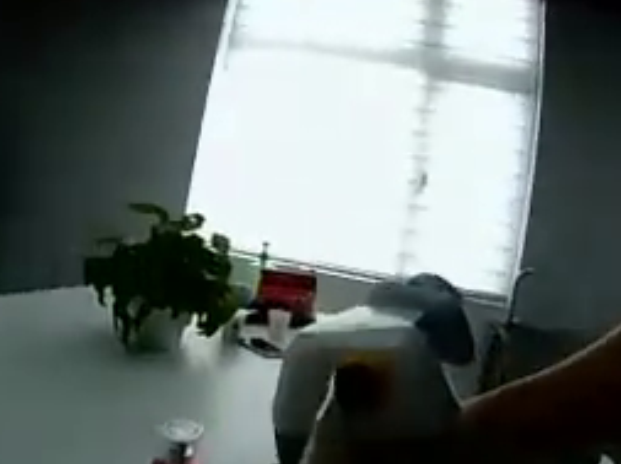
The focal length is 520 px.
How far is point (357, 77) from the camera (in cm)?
267.0
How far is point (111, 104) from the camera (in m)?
2.88
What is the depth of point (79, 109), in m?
2.92
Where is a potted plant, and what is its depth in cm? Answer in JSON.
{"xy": [165, 281], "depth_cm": 113.8}
